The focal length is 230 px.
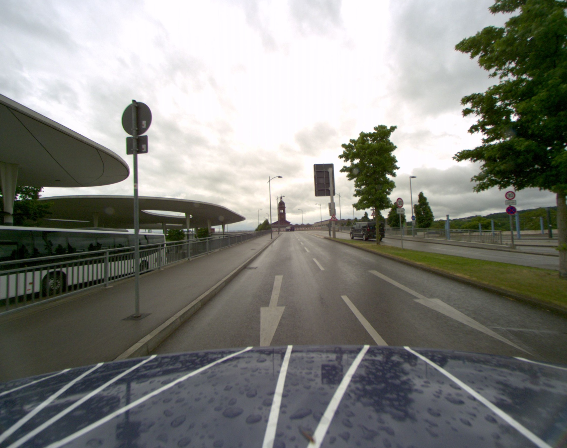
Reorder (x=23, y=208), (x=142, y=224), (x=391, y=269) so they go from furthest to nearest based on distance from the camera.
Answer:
(x=142, y=224)
(x=23, y=208)
(x=391, y=269)

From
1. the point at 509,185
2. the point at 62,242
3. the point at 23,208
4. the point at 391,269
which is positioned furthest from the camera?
the point at 23,208

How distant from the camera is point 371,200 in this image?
46.4ft

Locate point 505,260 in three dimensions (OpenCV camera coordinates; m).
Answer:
(10.69, 1.77, 10.48)

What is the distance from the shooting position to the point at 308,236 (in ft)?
107

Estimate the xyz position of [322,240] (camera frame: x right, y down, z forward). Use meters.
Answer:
(4.19, 1.79, 23.60)

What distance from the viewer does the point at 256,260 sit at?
1234 centimetres

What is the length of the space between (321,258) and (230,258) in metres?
4.85

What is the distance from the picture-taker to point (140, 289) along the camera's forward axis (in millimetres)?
6335

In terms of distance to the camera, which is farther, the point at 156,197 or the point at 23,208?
the point at 156,197

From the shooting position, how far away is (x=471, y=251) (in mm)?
14093

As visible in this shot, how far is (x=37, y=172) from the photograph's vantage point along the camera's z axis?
1392cm

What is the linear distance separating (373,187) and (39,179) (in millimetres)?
21531

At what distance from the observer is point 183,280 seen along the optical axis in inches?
287

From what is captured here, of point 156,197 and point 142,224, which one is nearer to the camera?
point 156,197

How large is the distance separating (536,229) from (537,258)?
6750 centimetres

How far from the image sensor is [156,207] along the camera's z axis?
95.6ft

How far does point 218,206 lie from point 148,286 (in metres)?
28.2

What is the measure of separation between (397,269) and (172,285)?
7.45 metres

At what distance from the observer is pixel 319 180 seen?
85.0 ft

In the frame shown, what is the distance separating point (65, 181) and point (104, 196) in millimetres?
10294

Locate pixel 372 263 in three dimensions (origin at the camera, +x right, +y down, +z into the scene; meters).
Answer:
(3.74, 1.67, 9.24)

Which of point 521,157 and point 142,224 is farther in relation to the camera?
point 142,224
